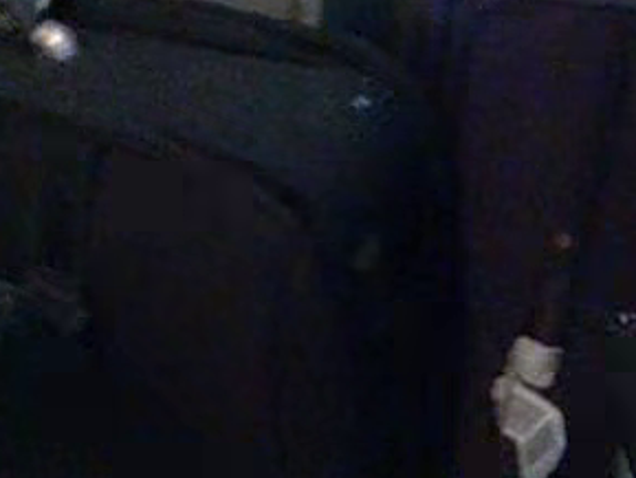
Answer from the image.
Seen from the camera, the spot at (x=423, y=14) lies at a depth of 0.679 m.
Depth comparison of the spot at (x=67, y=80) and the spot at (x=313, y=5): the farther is the spot at (x=313, y=5).
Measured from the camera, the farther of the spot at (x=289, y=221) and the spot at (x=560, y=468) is the spot at (x=560, y=468).
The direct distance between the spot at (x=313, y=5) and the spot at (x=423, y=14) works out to 0.091 m.
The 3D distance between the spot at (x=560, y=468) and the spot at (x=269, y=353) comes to 0.413 m.
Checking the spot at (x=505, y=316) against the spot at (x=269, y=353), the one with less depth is the spot at (x=269, y=353).
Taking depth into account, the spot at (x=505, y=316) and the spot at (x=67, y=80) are 0.398 m apart.
